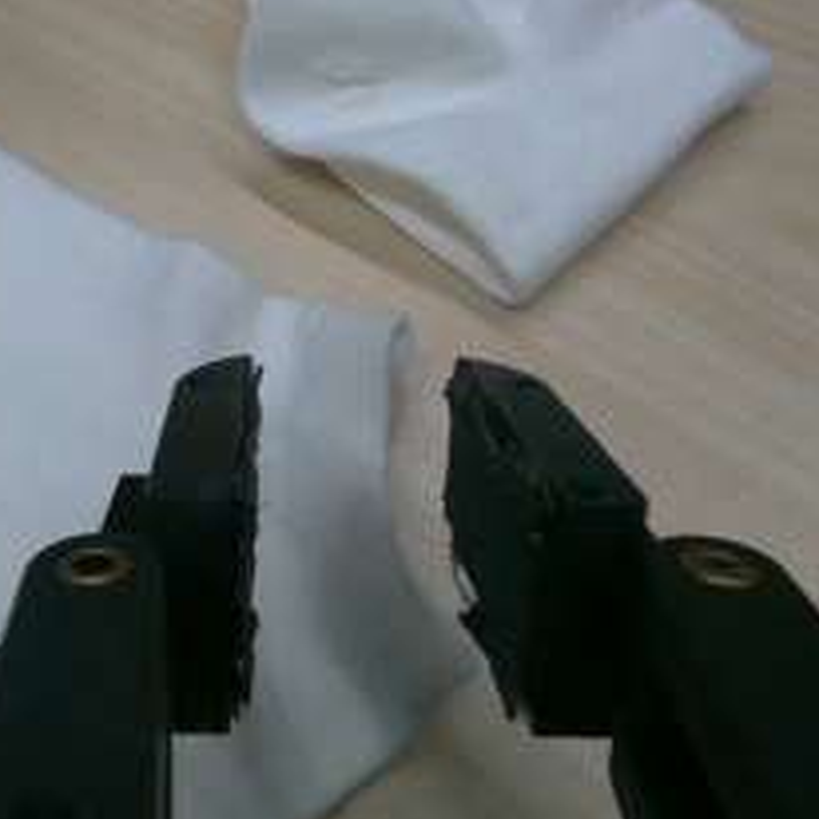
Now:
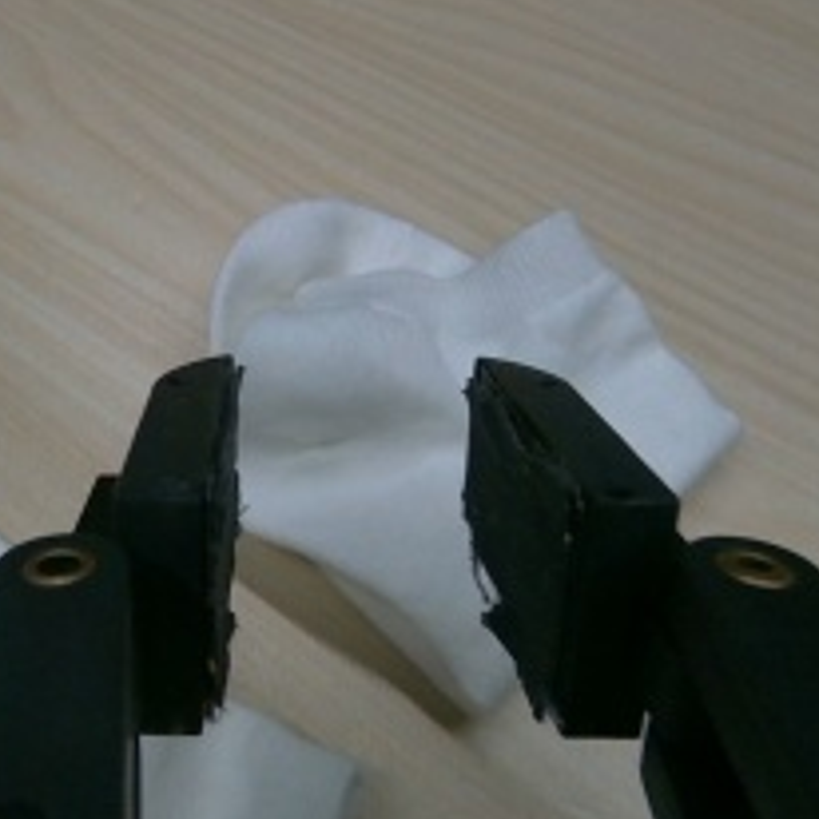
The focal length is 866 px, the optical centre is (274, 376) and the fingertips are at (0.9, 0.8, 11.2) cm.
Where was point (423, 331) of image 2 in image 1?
out of view
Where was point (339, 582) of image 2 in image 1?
[380, 203]
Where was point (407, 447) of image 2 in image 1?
[442, 83]
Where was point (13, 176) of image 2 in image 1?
out of view
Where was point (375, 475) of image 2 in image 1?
[413, 105]
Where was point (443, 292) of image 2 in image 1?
out of view
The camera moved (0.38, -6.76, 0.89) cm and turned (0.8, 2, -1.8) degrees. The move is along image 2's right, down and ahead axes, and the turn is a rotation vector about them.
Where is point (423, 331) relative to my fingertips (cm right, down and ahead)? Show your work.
Match in image 1: out of view, so can't triangulate
Depth: about 16.5 cm
Right of the camera = (x - centre x) * depth / focal length = (423 - 274) * 16.5 / 866 = 2.8 cm
Down from the camera = (y - centre y) * depth / focal length = (331 - 376) * 16.5 / 866 = -0.9 cm
Offset = (right, down, depth) - fingertips = (2.8, -0.9, 16.5) - (0.9, 0.8, 11.2) = (1.9, -1.7, 5.3) cm
Between the fingers? no
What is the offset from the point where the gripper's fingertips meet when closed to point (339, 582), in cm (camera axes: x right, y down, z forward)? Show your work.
Match in image 1: (380, 203)
Lens distortion: small
With the camera's turn undone = (380, 203) rotated by (-0.8, -2, 1.8) degrees = (354, 219)
Parallax in y = 219 - 582 = -363 px
Pixels from centre = 219 - 376 = -157 px
Depth = (focal length * move down - pixels from centre * move ahead) / parallax = (866 * (-6.76) - (-157) * 0.89) / (-363) = (-5854.16 - (-139.73)) / (-363) = -5714.43 / (-363) = 15.7 cm
Right of the camera = (x - centre x) * depth / focal length = (339 - 274) * 15.7 / 866 = 1.2 cm
Down from the camera = (y - centre y) * depth / focal length = (582 - 376) * 15.7 / 866 = 3.7 cm
Offset = (right, down, depth) - fingertips = (1.2, 3.7, 15.7) - (0.9, 0.8, 11.2) = (0.3, 2.9, 4.5) cm
Between the fingers? no
